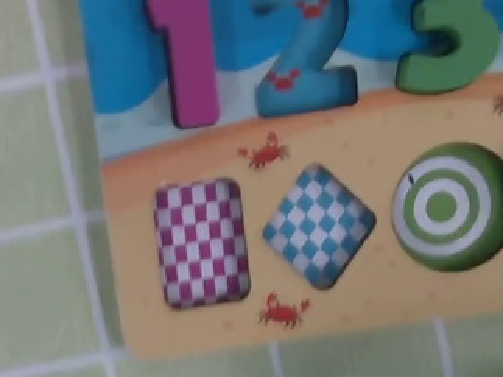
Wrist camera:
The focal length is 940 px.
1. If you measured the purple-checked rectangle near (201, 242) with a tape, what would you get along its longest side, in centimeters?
about 3.3 centimeters
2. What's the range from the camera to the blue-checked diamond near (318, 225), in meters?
about 0.254 meters
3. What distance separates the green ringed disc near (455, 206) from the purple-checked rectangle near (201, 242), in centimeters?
about 6.9 centimeters
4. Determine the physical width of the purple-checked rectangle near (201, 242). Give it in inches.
about 0.9 inches
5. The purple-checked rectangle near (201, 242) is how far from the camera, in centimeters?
about 25.5 centimeters
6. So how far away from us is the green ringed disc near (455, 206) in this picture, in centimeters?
about 25.5 centimeters
